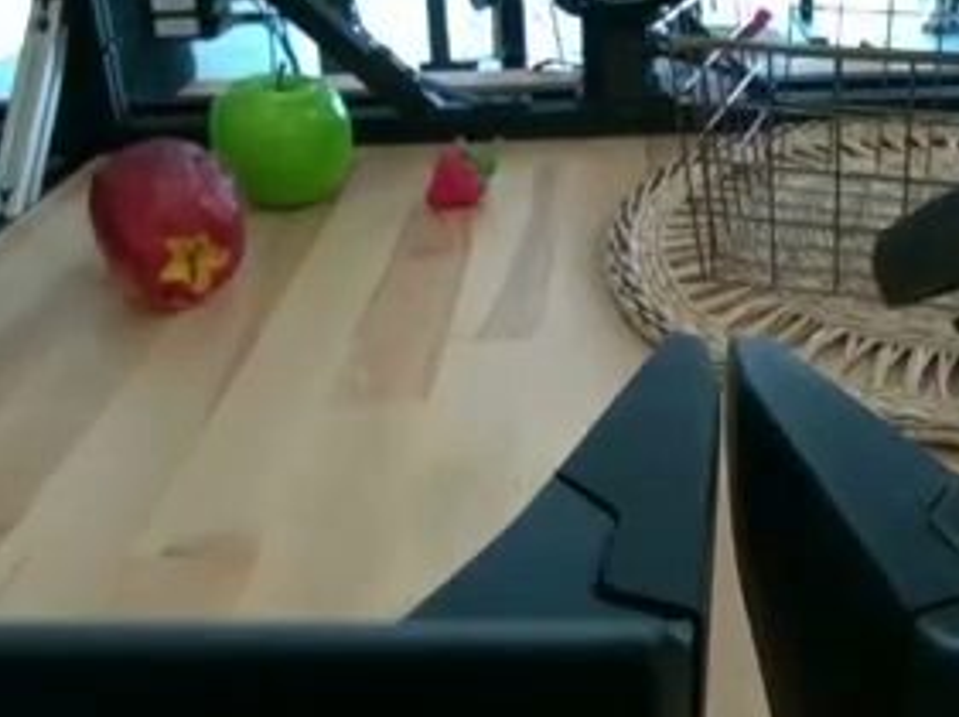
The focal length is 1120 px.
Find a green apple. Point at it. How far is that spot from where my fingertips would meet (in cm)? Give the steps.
Where the fingertips would meet: at (730, 413), depth ≈ 10.9 cm
Green apple: at (281, 128), depth ≈ 61.9 cm
Ahead = object depth - fingertip depth = 61.9 - 10.9 = 51.0 cm
Right of the fingertips ≈ -19.9 cm
Down from the fingertips ≈ -7.1 cm
Straight-line distance = √(ahead² + right² + down²) = √(51.0² + (-19.9)² + (-7.1)²) = 55.2 cm
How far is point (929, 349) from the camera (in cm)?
45.3
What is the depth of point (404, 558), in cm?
35.7
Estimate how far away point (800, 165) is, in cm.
64.7
